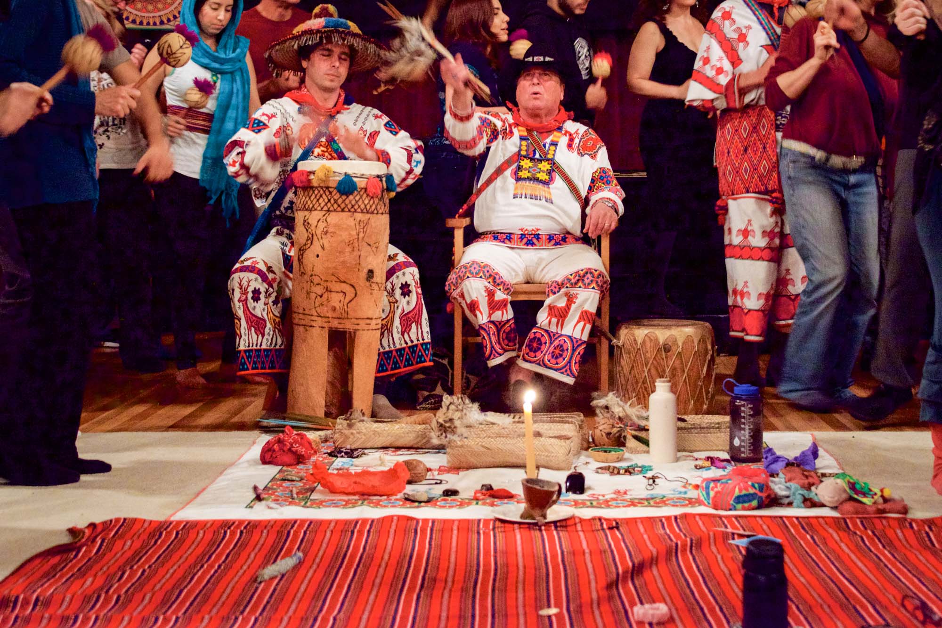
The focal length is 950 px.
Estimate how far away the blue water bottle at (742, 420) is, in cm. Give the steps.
Opposite edges: (734, 379), (741, 463)
Physical size ≈ 27.8 cm
Size in pixels = √((741 - 734)² + (463 - 379)²) = 84 px
Distance from the camera = focal length × physical size / size in pixels = 950 × 27.8 / 84 = 314.4 cm
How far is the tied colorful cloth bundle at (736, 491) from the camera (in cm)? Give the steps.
Opposite edges: (700, 496), (769, 482)
Physical size ≈ 19.7 cm
Size in pixels = √((769 - 700)² + (496 - 482)²) = 70 px
Distance from the camera = focal length × physical size / size in pixels = 950 × 19.7 / 70 = 267.4 cm
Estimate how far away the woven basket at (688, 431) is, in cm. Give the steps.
Opposite edges: (626, 434), (728, 433)
Physical size ≈ 36.8 cm
Size in pixels = √((728 - 626)² + (434 - 433)²) = 102 px
Distance from the camera = focal length × physical size / size in pixels = 950 × 36.8 / 102 = 342.7 cm
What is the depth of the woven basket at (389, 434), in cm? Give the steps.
Opposite edges: (333, 442), (444, 445)
Physical size ≈ 41.0 cm
Size in pixels = √((444 - 333)² + (445 - 442)²) = 111 px
Distance from the camera = focal length × physical size / size in pixels = 950 × 41.0 / 111 = 350.9 cm
